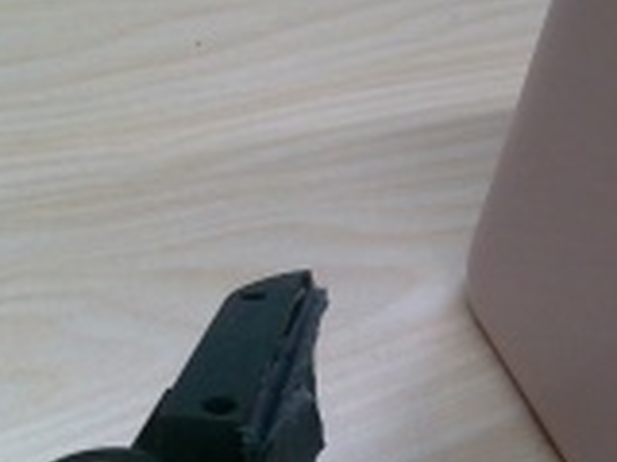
Prompt: Where along the depth axis is the point at <534, 128>, counting from the camera (metres)?
Response: 0.176 m

Prompt: What depth would a depth sensor at the camera report for the point at <441, 152> (metres)?
Response: 0.268 m

Prompt: Taking depth into account, what's the distance between the point at <233, 363> and the point at <553, 375> (metres)?
Response: 0.119 m

Prompt: What's the distance to the point at <233, 363> from the camera position (metres)?
Response: 0.085 m

Prompt: Need to know the nearer one: the point at <534, 429> or the point at <591, 333>.
Response: The point at <591, 333>

Prompt: Distance from the point at <591, 333> to the point at <534, 128> (metres)?
Response: 0.045 m

Prompt: Please tell me the depth of the point at <607, 444> as seen from the camera. Use metres.
Response: 0.169 m

Prompt: Now find how far the point at <534, 429> is from the point at <441, 152>. Use metres.
Response: 0.104 m

